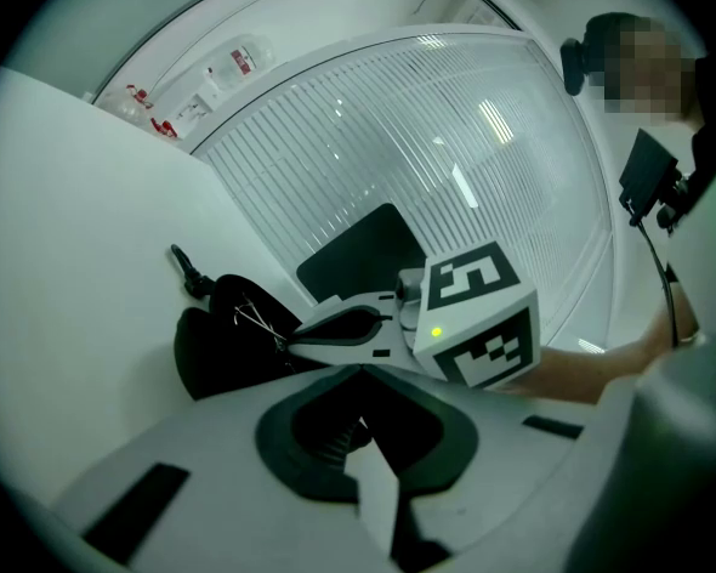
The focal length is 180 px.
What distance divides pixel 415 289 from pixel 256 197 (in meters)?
0.354

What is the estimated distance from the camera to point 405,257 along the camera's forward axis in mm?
344

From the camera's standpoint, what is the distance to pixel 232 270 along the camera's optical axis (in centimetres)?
18.9

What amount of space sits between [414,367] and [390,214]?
11.02 inches

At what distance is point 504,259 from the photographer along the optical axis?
8.5 centimetres

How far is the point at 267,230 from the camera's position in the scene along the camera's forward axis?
33.5 centimetres

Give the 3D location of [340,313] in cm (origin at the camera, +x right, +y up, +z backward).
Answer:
(-1.6, -2.5, -16.6)

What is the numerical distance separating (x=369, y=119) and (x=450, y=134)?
20.0 cm

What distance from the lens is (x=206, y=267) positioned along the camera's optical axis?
151mm

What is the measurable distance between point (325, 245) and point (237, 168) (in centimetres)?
25.1

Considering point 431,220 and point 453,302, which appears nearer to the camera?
point 453,302

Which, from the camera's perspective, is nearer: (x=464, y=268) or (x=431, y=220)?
(x=464, y=268)

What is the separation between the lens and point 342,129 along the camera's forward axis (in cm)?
29.8

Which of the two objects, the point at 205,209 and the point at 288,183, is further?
the point at 288,183

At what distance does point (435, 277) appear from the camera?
0.374ft

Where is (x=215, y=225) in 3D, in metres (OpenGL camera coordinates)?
(-0.191, 0.080, -0.201)

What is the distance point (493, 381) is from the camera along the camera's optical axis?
82 millimetres

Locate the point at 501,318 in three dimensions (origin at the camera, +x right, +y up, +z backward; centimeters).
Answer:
(6.1, -1.4, -6.6)

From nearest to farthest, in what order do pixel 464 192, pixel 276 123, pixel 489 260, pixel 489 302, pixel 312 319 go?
pixel 489 302
pixel 489 260
pixel 312 319
pixel 276 123
pixel 464 192

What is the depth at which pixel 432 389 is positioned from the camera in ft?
0.228

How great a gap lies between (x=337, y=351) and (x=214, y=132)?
46.8 cm

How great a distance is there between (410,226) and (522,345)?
0.354m

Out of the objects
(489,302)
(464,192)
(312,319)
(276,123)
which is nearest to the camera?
(489,302)
